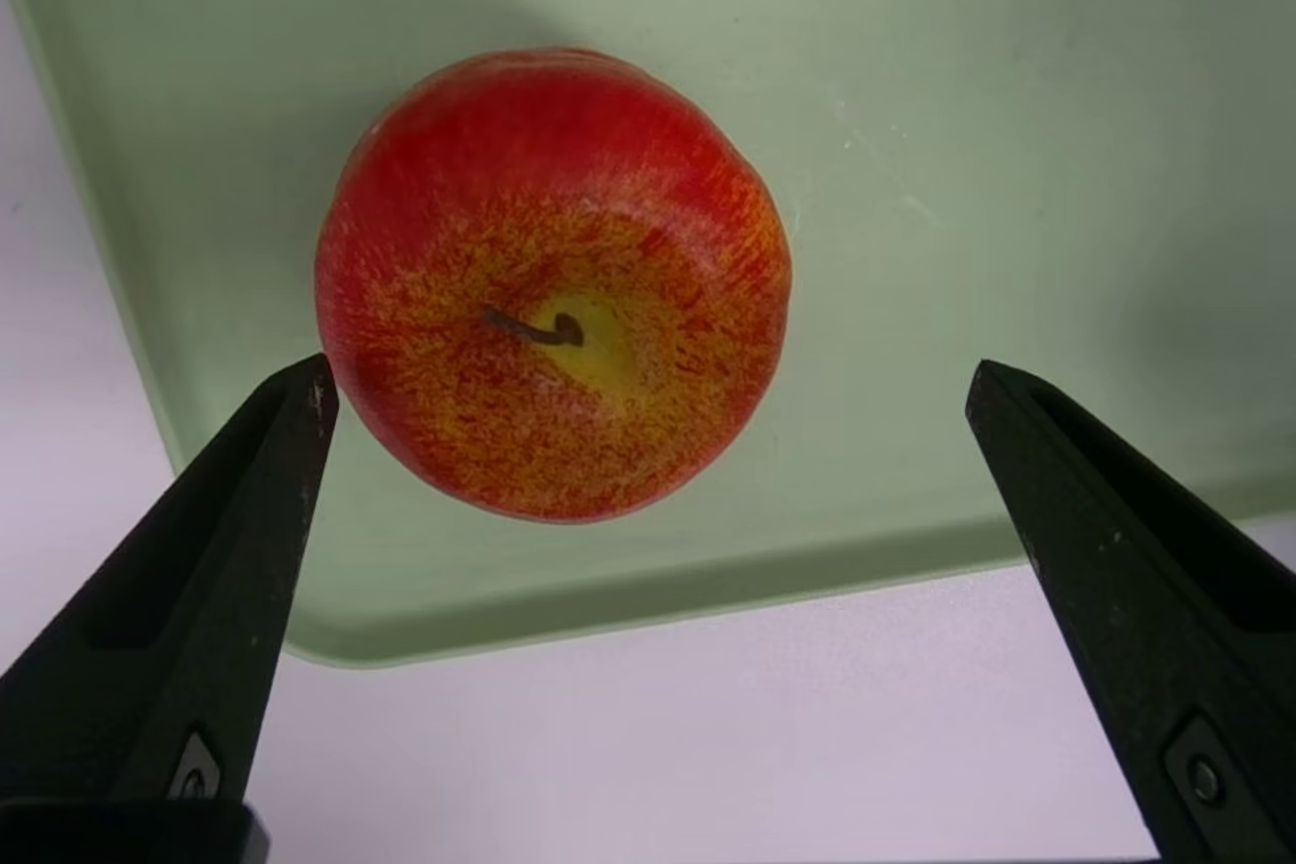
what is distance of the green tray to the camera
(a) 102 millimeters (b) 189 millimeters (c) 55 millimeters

b

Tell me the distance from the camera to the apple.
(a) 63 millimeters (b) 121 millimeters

b

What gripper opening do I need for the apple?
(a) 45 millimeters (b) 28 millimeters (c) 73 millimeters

c

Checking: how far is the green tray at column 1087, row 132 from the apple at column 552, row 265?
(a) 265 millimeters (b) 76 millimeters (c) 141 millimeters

c

